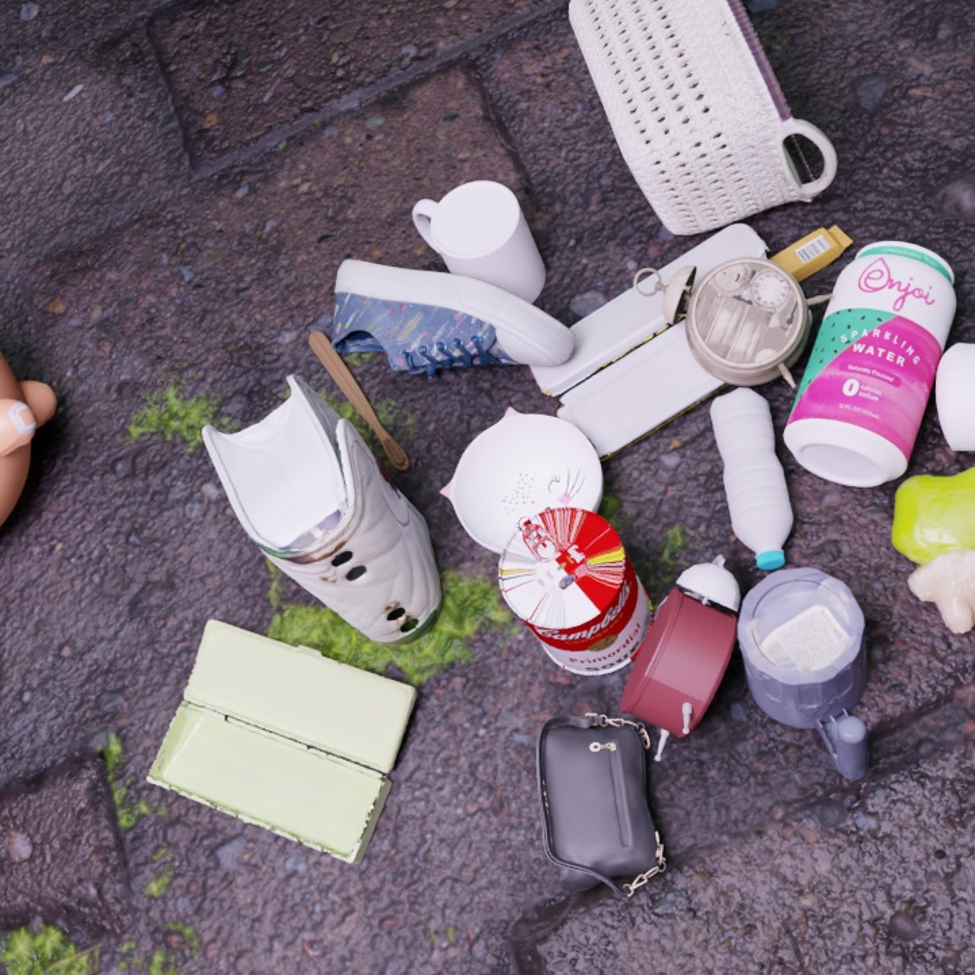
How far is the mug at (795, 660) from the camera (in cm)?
81.5
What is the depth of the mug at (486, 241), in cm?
103.1
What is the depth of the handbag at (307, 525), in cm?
89.6
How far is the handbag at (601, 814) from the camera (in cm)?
84.3
